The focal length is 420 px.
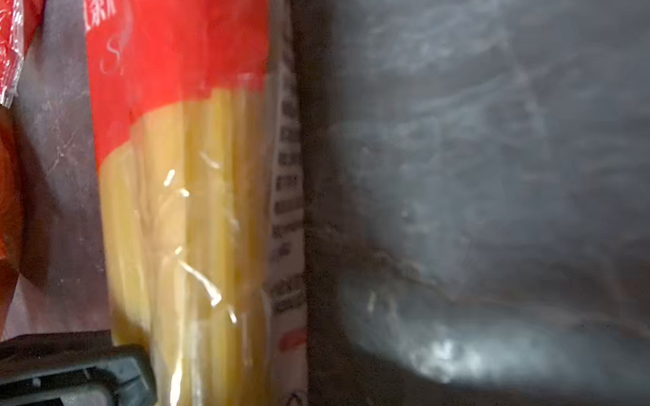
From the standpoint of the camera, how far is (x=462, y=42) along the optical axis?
0.244 feet

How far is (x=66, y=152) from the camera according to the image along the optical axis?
0.676 ft

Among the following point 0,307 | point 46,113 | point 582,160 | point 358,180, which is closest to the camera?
point 582,160

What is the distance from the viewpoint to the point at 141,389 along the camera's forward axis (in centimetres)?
10.5

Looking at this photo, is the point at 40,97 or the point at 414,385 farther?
the point at 40,97

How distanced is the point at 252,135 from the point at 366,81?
0.026 meters

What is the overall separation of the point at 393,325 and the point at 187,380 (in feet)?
0.135

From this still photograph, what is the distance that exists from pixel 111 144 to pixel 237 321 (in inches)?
2.16

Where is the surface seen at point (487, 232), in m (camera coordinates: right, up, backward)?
(0.024, -0.004, -0.075)

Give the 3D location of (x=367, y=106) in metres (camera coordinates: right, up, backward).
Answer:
(0.007, 0.018, -0.086)

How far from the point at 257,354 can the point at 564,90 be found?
5.9 centimetres

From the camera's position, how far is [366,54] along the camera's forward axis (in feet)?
0.278

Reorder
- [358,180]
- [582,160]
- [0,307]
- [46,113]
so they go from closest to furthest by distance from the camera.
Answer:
[582,160], [358,180], [46,113], [0,307]

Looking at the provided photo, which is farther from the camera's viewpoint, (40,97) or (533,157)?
(40,97)

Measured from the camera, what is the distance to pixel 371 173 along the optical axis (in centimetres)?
8.7

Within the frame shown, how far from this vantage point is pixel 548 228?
0.070m

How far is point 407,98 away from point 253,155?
1.14 inches

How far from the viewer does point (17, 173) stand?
0.905 ft

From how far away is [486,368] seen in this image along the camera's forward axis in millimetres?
78

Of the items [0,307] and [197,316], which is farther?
[0,307]

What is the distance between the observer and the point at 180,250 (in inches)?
2.77

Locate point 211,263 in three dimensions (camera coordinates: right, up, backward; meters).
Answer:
(-0.020, -0.010, -0.071)

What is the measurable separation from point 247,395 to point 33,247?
0.969 feet
